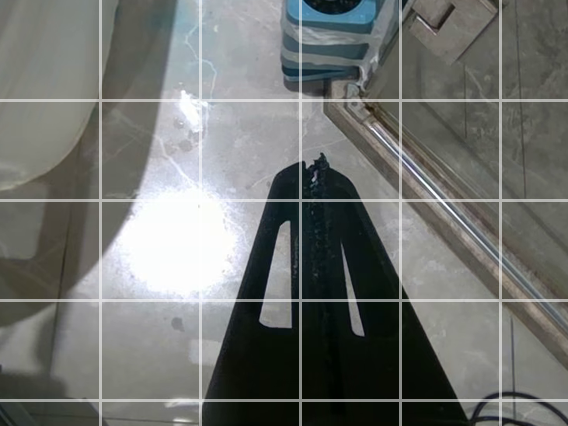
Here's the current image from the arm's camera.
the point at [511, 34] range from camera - 404 mm
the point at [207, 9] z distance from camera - 732 mm
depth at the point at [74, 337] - 625 mm
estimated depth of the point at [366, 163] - 719 mm
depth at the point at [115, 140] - 680 mm
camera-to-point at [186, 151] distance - 690 mm
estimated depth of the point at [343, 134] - 724 mm
